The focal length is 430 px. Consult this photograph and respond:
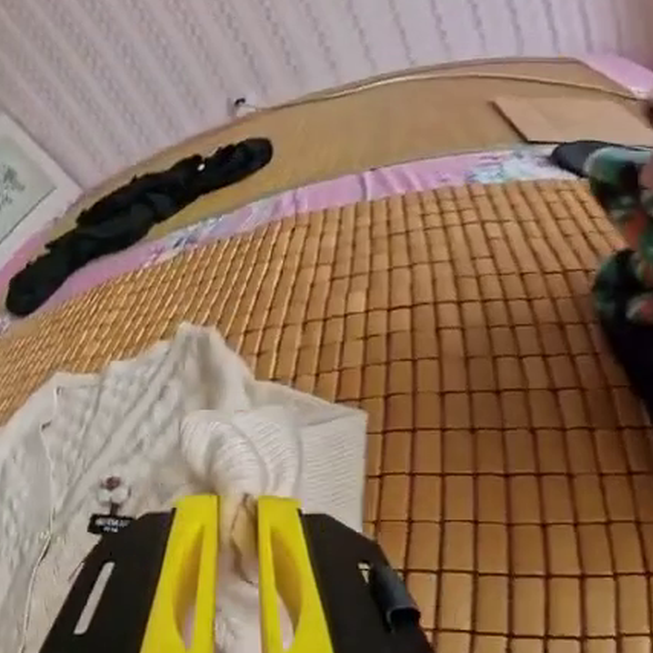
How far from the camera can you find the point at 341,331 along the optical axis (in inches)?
15.84

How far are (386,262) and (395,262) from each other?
0.010 m

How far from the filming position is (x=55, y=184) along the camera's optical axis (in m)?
1.409

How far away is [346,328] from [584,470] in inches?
9.08

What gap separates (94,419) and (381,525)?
0.334 metres

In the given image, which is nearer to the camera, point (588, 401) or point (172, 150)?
point (588, 401)

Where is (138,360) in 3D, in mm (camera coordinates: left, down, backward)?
(214, 29, -469)

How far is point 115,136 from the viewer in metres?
1.388

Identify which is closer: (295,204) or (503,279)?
(503,279)

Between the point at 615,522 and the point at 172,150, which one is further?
the point at 172,150

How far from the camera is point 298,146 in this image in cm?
88.7

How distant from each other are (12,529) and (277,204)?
1.875 ft

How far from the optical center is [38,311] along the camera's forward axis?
0.775 metres

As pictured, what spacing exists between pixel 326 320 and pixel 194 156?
71.8 centimetres

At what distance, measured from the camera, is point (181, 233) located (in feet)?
2.431

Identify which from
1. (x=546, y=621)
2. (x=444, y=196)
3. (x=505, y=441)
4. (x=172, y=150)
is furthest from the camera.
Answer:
(x=172, y=150)

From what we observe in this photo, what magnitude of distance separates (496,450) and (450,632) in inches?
4.80

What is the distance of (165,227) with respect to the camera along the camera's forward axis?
79.4 centimetres

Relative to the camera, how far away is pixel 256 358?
0.408 metres

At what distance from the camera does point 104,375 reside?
0.463 metres

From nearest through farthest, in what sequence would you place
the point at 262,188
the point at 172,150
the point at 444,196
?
the point at 444,196, the point at 262,188, the point at 172,150

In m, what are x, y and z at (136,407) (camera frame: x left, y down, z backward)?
(0.190, 0.073, -0.402)

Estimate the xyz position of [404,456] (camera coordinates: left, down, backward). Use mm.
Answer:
(-55, 84, -283)
